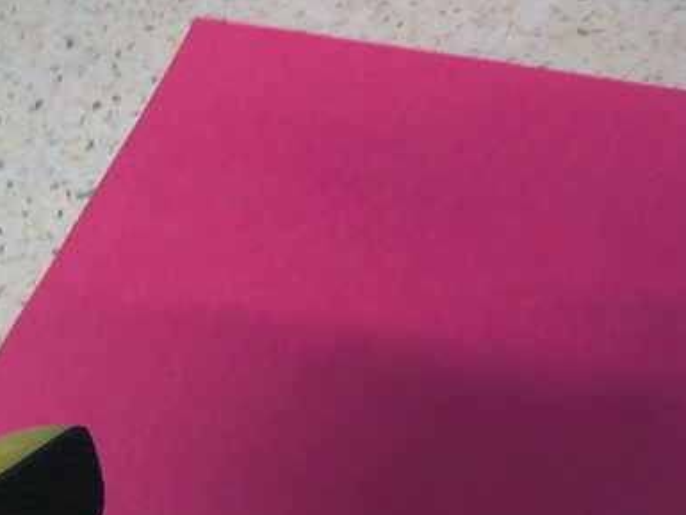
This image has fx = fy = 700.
From the look of it, the surface at (285, 127) is 23.3cm from the camera.
The magenta sheet at (421, 303) sits 19.3cm from the camera.
From the surface at (654, 278) to the magenta sheet at (421, 303) it is 6.7cm.
The depth at the surface at (104, 168) is 22.8cm.
Looking through the camera, the surface at (24, 341) is about 19.6cm away.
From where the picture was taken, the surface at (654, 278) is about 19.2cm away.
Between the surface at (310, 464) and the surface at (400, 168), the object deeper in the scene is the surface at (400, 168).
